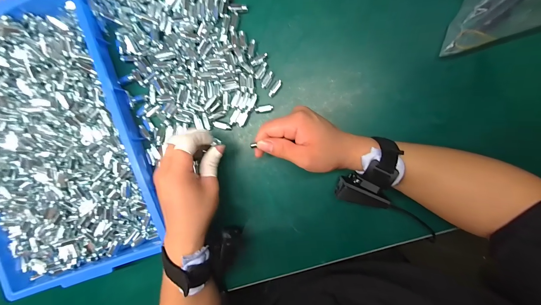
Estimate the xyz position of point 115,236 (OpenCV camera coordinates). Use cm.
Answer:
(-24.5, 13.3, 37.7)

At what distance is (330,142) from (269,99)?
0.427ft

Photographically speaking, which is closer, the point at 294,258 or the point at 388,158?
the point at 388,158

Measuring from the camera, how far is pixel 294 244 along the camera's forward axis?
0.38 meters

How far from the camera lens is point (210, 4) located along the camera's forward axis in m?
0.36

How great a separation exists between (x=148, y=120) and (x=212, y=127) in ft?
0.35

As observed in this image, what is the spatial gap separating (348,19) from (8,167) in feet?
1.84

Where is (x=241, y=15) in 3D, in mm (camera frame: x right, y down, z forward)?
(-44, -207, 361)

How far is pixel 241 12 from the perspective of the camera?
35.9cm

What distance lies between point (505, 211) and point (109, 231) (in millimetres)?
536

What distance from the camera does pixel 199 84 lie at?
36.4cm

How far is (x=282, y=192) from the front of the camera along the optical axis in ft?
1.22

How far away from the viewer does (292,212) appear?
1.216 ft

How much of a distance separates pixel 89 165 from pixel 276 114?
0.29 metres

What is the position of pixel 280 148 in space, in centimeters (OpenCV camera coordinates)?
(1.2, -0.5, 29.4)

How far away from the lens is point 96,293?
2.205 ft

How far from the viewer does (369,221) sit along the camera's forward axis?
392 mm

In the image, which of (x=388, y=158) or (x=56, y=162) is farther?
(x=56, y=162)

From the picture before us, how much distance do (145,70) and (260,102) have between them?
0.611 ft

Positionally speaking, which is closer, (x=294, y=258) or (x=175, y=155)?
(x=175, y=155)

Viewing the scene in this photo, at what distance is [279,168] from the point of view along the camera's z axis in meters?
0.37
